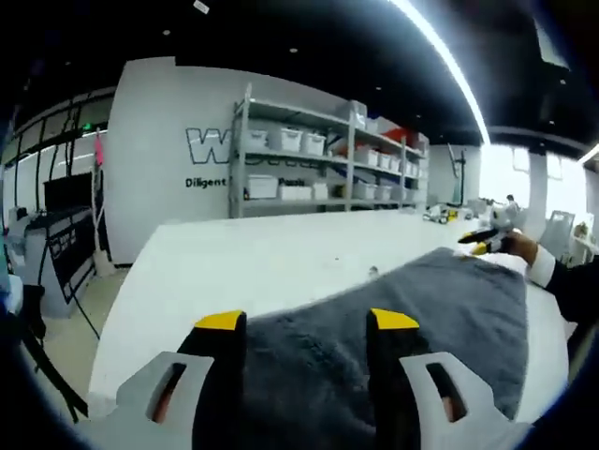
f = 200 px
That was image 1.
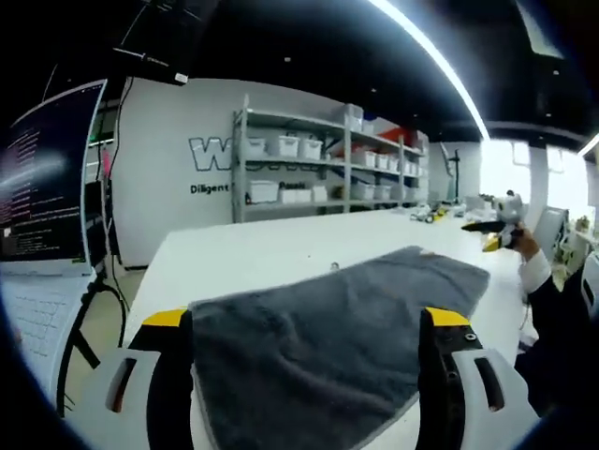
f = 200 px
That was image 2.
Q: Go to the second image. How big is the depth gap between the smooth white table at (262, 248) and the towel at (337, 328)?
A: 0.4 metres
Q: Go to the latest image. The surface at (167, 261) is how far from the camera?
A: 0.5 metres
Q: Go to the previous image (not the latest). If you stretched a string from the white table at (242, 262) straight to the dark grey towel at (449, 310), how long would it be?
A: 0.4 metres
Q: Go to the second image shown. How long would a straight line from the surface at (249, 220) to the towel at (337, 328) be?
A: 2.6 metres
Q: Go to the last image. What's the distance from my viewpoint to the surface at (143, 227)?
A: 1.9 metres
